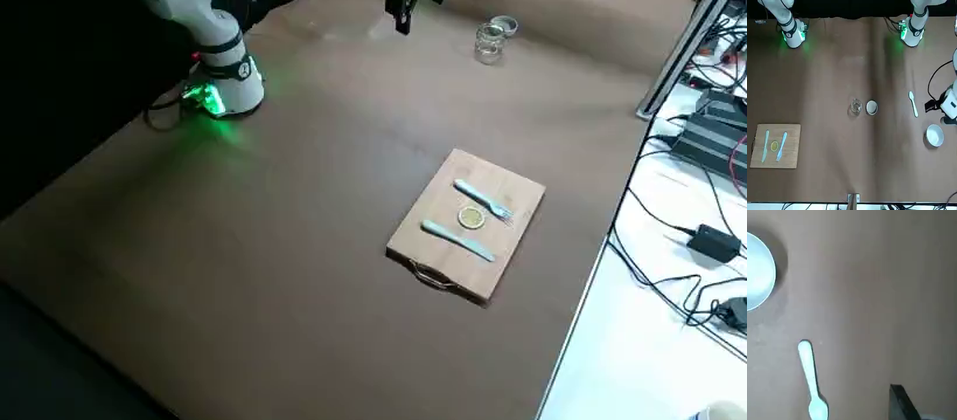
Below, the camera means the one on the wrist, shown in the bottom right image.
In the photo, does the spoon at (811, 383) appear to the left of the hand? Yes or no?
Yes.

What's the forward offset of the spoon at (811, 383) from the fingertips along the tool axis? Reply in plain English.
Along the gripper's pointing direction, the spoon at (811, 383) lies ahead of the fingertips by 26.5 centimeters.

